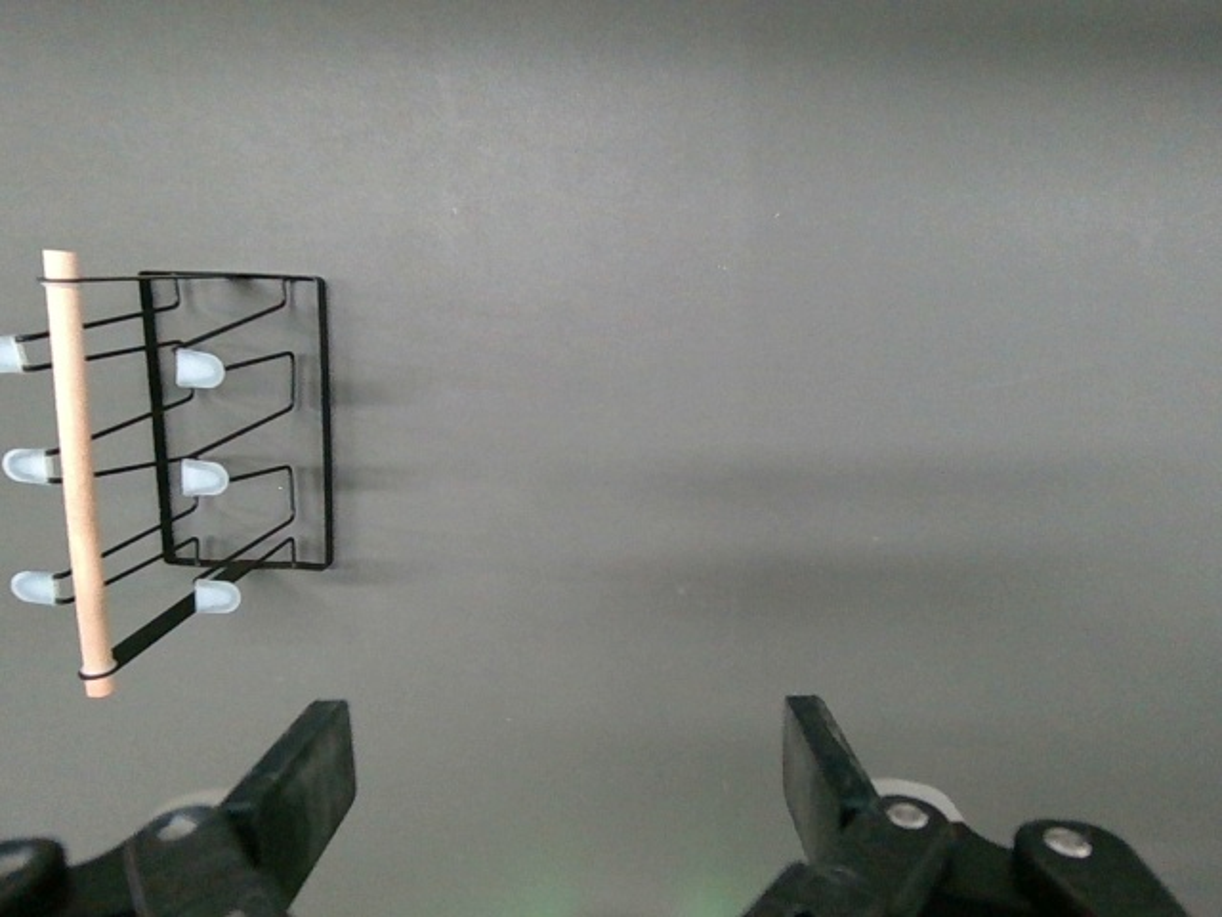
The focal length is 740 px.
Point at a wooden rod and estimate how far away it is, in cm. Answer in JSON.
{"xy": [79, 478], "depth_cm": 39.8}
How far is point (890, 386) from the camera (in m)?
0.549
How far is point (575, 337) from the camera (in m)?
0.545
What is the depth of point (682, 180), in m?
0.520
